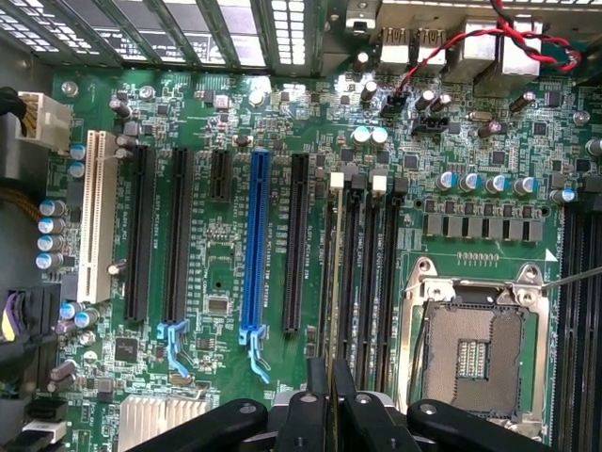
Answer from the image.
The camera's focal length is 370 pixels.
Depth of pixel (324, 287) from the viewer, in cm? approximately 19.5 cm
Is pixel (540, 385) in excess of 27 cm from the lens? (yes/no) no
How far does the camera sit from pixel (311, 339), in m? approximately 0.195 m
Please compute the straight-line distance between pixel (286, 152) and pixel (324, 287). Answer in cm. approximately 7.4 cm
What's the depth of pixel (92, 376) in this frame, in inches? approximately 7.7 in
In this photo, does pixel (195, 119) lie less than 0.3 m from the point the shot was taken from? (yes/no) yes
